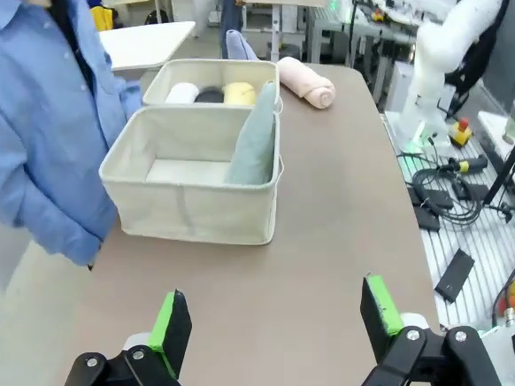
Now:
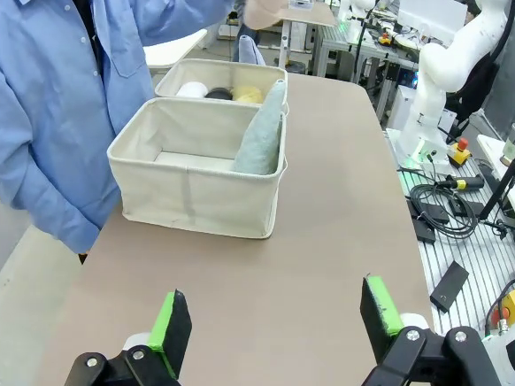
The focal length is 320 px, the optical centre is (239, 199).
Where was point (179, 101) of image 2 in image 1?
[168, 108]
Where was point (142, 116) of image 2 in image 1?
[133, 127]
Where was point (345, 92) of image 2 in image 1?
[340, 78]
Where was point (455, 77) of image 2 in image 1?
[451, 57]
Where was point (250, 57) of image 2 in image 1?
[240, 51]
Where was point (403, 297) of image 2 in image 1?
[406, 292]
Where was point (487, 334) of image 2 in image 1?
[493, 324]
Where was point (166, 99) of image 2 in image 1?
[155, 108]
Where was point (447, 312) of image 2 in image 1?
[453, 302]
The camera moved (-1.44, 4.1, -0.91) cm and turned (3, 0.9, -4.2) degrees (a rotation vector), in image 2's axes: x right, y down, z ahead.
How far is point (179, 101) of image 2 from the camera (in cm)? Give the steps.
In image 1: (168, 108)
Lens distortion: small
With the camera's turn undone = (168, 108) rotated by (-3, -0.9, 4.2) degrees = (170, 121)
Shift in y = 121 - 101 = 20 px
Pixels from centre = 121 - 199 = -78 px
Depth = (focal length * move down - pixels from centre * move ahead) / shift = (320 * 4.1 - (-78) * (-0.91)) / 20 = (1312 - 70.98) / 20 = 1241.02 / 20 = 62.1 cm
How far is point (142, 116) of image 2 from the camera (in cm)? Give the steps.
In image 1: (133, 127)
Lens distortion: too large to triangulate
Depth by eye ~ 60.0 cm
